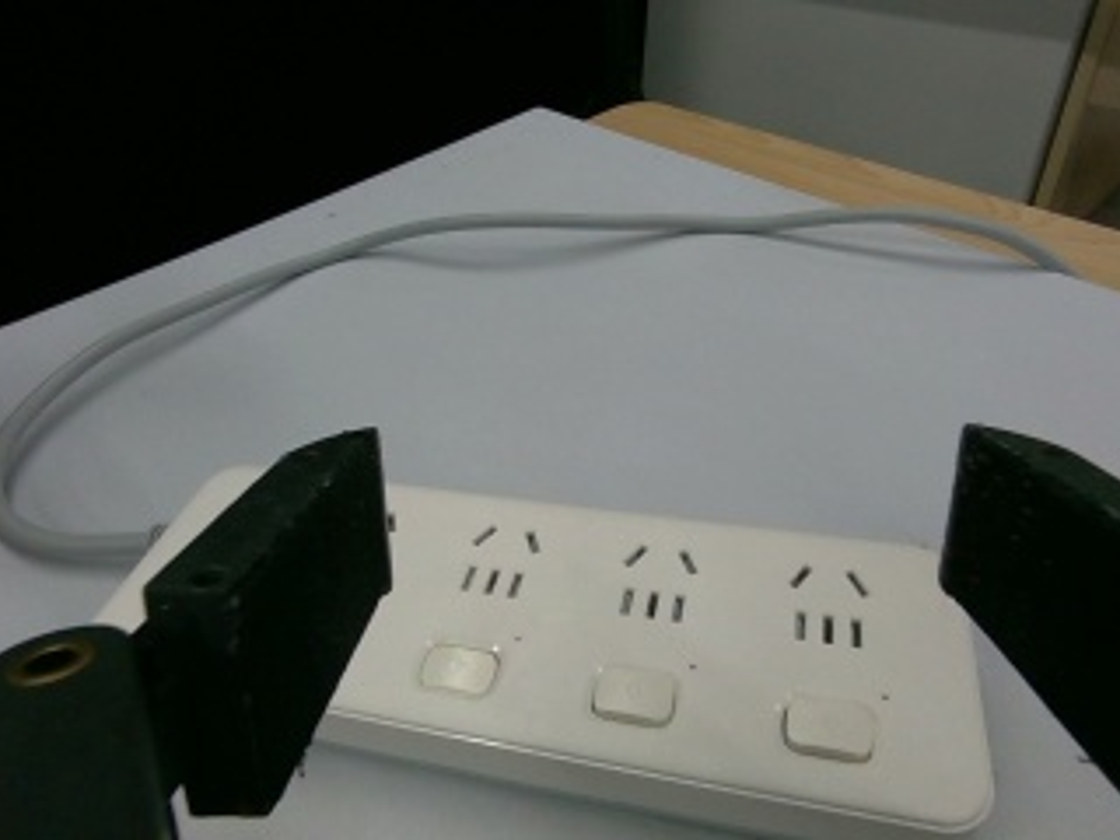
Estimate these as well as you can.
Q1. Teleop here, how wide is the white switch near [831, 726] so I can set the jaws? (in millimeters) Roughly is fine. Digits only.
A1. 11

Q2. What is the real-world size of the white switch near [831, 726] at its longest? (in millimeters) Roughly is fine. Digits only.
A2. 18

Q3. I'd like the distance from the camera to the white switch near [831, 726]. (in millimeters) Roughly is fine. Digits only.
A3. 159

